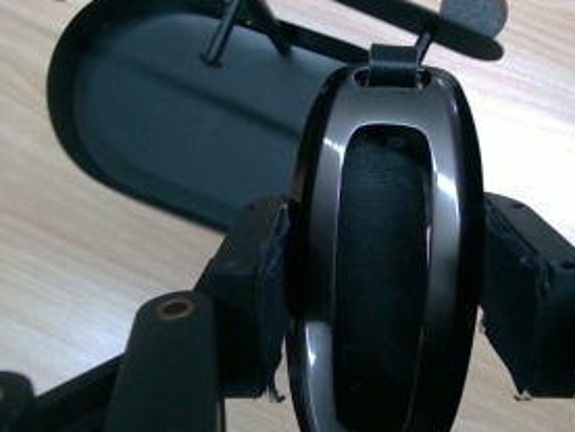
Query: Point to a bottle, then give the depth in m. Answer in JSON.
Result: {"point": null, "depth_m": null}
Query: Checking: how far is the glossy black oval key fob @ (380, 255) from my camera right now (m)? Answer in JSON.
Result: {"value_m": 0.091}
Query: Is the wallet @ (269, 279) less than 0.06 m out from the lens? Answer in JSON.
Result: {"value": null}
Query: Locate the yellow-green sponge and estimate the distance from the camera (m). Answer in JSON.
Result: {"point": null, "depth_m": null}
